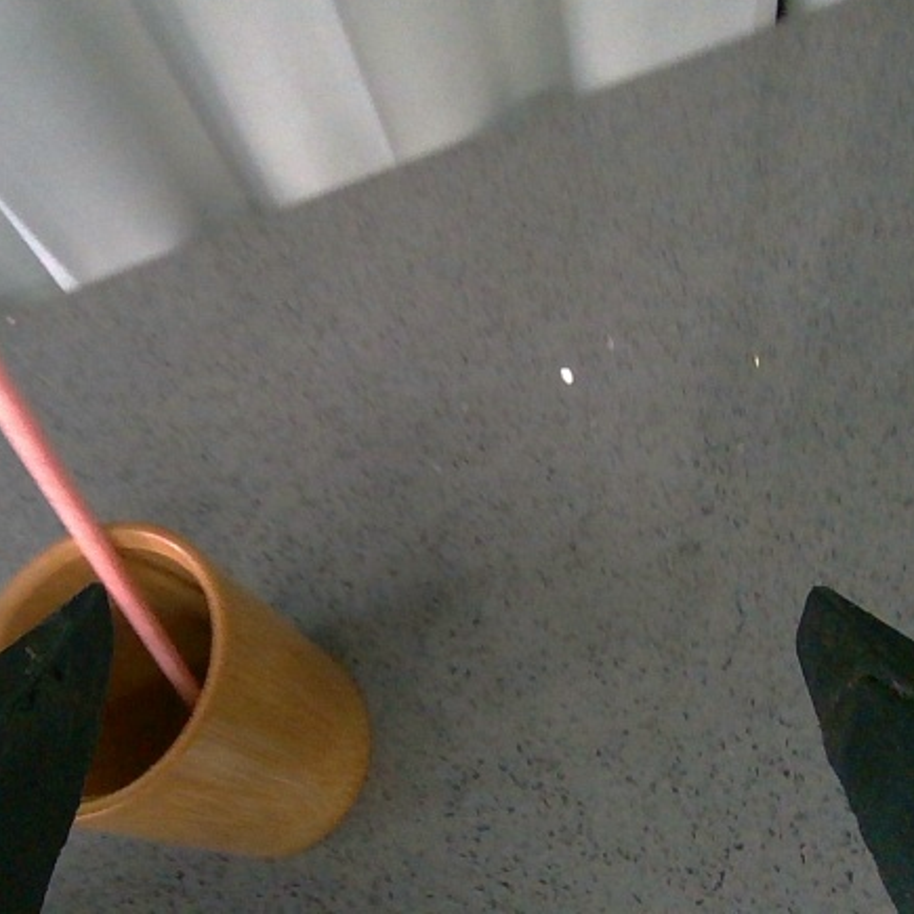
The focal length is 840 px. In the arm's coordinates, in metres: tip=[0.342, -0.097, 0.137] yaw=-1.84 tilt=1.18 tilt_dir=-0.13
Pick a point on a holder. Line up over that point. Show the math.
Holder: at (246, 732)
Going straight down, the gripper lands at: (601, 884)
Error right in the image ≈ -0.082 m
Error up in the image ≈ 0.025 m
Image right, in the arm's axes = (cos(yaw), sin(yaw)) = (cos(-1.84), sin(-1.84)) = (-0.266, -0.964)
Image up, in the arm's axes = (-sin(yaw), cos(yaw)) = (0.964, -0.266)
Move = error right × image right + error up × image up = -0.082 × (-0.266, -0.964) + 0.025 × (0.964, -0.266) = (0.046, 0.072) m
Goal = tip + move = (0.342, -0.097) + (0.046, 0.072) = (0.388, -0.025) m
Length of the move = √(0.046² + 0.072²) = 0.085 m
Already lined up (within 0.02 m)? 0.085 ≥ 0.02, so no
